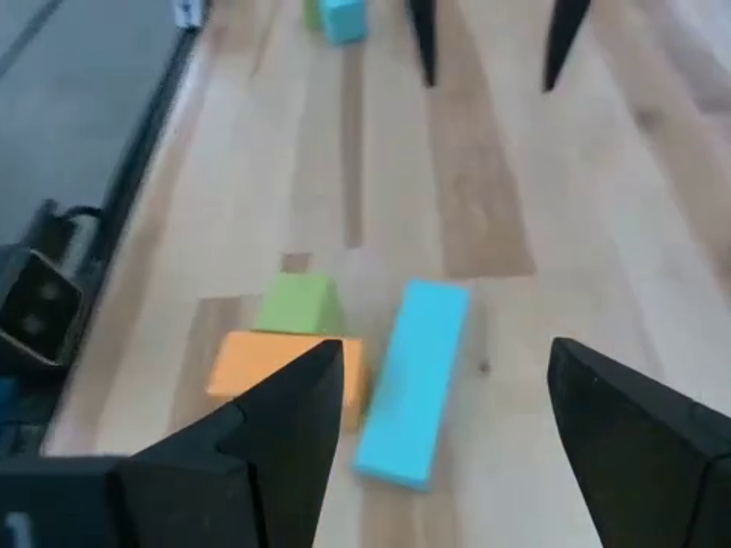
**Question:** Which of these two is farther away from the gripper's fingertips: the orange block located at <259, 352> or the light blue block located at <398, 443>?
**Answer:** orange block

**Question:** Need to move the gripper toward the green block located at <299, 306> — which way sideways should it go?
**Answer:** left

**Question:** On screen, must the light blue block located at <398, 443> move down or up to reach the green block located at <299, 306>?
**Answer:** up

